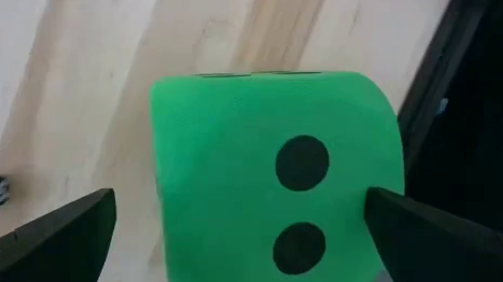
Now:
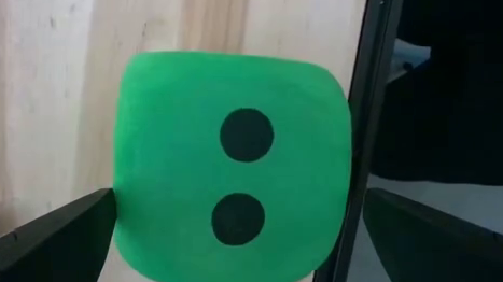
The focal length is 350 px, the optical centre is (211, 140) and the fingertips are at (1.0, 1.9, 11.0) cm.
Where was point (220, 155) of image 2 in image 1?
[274, 184]
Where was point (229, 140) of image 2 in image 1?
[285, 169]
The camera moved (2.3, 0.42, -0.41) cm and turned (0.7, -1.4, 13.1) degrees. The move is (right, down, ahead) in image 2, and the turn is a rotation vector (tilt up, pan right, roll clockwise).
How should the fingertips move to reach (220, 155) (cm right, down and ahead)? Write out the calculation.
Same point in image 1: (274, 184)
Lens distortion: small
With the camera's turn undone = (274, 184) rotated by (-0.7, 1.4, -13.1) degrees = (292, 172)
Disparity in x = 292 - 220 = 72 px
Pixels from centre = 292 - 211 = 81 px
Depth = (focal length * move right - pixels from centre * move ahead) / disparity = (350 * 2.3 - 81 * (-0.41)) / 72 = (805 - (-33.21)) / 72 = 838.21 / 72 = 11.6 cm
Right of the camera = (x - centre x) * depth / focal length = (220 - 211) * 11.6 / 350 = 0.3 cm
Down from the camera = (y - centre y) * depth / focal length = (155 - 140) * 11.6 / 350 = 0.5 cm
From the fingertips = (right, down, depth) - fingertips = (0.3, 0.5, 11.6) - (1.0, 1.9, 11.0) = (-0.7, -1.4, 0.6) cm
Is that point where the fingertips would close? maybe
